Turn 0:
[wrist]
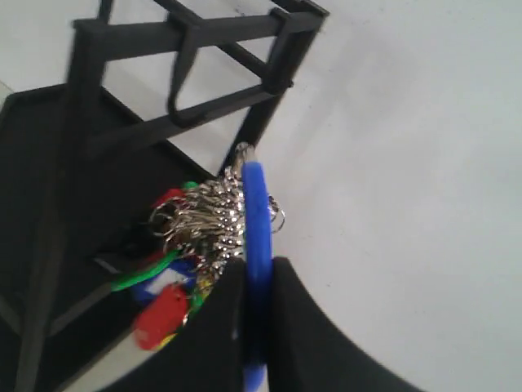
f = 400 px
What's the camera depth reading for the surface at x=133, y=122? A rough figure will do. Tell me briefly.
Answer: I'd say 472 millimeters.
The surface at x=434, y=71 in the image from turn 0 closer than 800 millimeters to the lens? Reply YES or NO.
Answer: YES.
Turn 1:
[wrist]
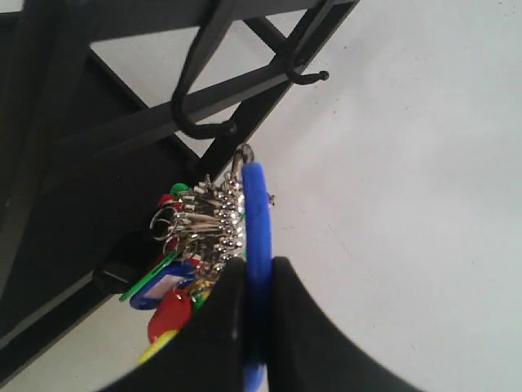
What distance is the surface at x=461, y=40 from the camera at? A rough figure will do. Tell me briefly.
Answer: 318 millimeters, roughly.
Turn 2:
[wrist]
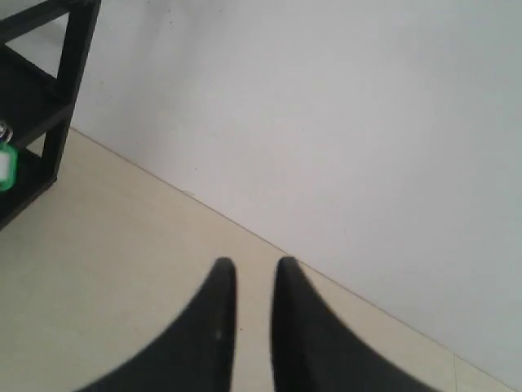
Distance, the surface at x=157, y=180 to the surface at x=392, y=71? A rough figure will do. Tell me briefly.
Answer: Roughly 414 millimeters.
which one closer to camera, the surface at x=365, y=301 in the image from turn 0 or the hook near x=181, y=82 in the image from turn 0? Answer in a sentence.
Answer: The closer one is the hook near x=181, y=82 in the image from turn 0.
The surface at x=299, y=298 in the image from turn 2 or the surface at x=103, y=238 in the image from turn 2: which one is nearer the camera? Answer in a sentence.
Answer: I'd say the surface at x=299, y=298 in the image from turn 2.
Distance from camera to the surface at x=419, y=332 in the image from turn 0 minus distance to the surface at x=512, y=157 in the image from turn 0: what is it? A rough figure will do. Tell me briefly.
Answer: Approximately 139 millimeters.
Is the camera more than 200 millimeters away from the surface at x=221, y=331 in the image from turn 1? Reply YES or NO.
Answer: NO.
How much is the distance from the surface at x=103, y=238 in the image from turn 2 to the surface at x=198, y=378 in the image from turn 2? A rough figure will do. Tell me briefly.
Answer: Straight line: 557 millimeters.
